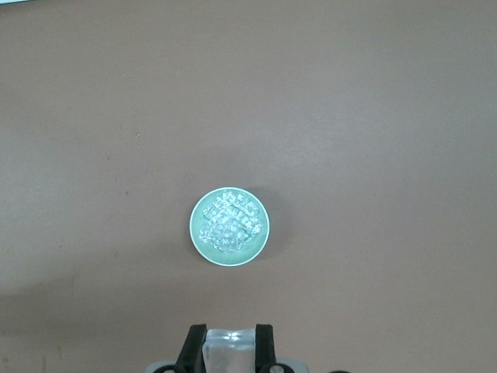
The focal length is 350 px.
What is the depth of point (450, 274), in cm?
63.7
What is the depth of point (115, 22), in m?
0.61
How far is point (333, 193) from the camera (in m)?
0.63
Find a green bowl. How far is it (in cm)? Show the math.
Pixel: (252, 247)
Endpoints: (190, 226), (269, 226)
Size in the image = 269 - 190 = 79 px
Real size ~ 13.5 cm
Depth = focal length * real size / size in the image = 350 * 13.5 / 79 = 59.8 cm
